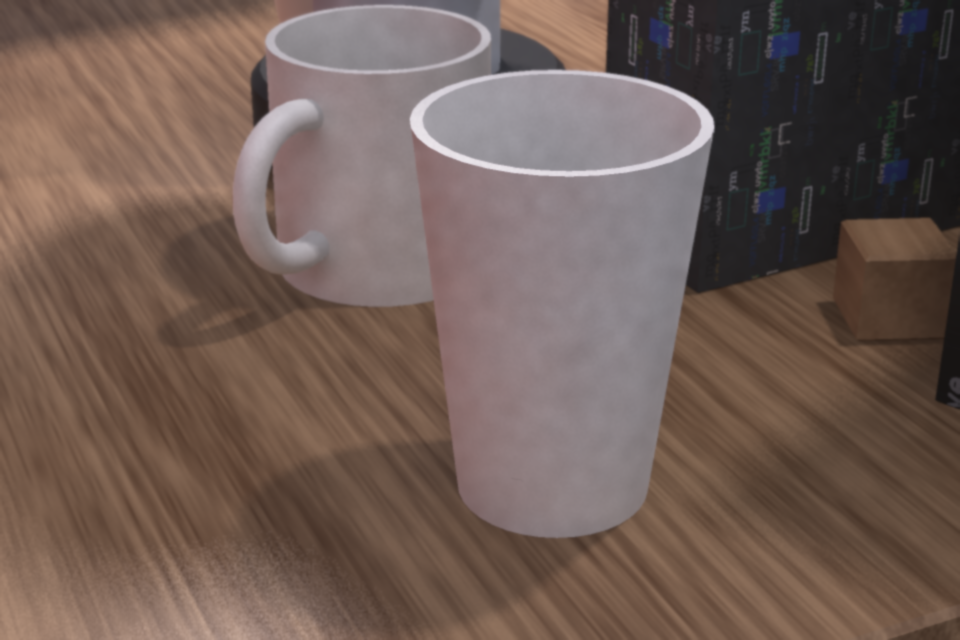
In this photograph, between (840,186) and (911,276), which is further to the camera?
(840,186)

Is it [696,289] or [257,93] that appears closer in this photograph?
[696,289]

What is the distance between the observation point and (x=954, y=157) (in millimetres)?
586

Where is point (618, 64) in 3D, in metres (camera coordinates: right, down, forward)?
(0.047, -0.087, 0.565)

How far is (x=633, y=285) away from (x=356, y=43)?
22.0 cm

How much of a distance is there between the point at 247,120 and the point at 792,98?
25.9 centimetres

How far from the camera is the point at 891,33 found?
21.54 inches

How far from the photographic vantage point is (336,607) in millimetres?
400

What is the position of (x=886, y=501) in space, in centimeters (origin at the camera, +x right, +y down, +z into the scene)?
(10.9, 4.9, 44.2)

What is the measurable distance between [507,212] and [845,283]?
0.629ft

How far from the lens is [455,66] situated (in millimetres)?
518

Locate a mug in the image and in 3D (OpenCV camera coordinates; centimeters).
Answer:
(350, 148), at (-4.1, -5.4, 52.0)

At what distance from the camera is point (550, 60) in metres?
0.663

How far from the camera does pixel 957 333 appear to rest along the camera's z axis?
47.5 cm

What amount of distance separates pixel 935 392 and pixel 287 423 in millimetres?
193

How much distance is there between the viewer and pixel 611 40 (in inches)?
22.26

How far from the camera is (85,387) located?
0.496 m

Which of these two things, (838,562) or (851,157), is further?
(851,157)
